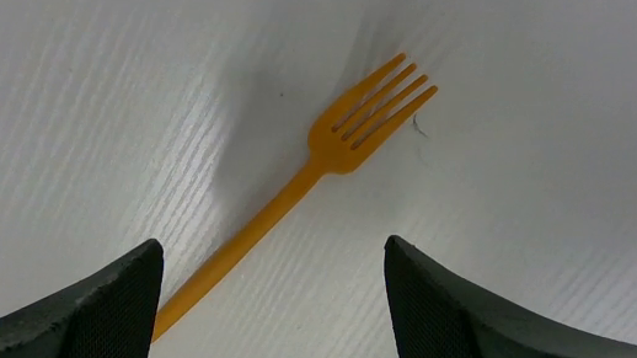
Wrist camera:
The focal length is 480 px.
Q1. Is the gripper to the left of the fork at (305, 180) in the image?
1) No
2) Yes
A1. 2)

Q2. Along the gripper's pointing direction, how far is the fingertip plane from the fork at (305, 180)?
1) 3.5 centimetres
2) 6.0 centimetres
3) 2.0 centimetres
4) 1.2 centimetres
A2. 1)

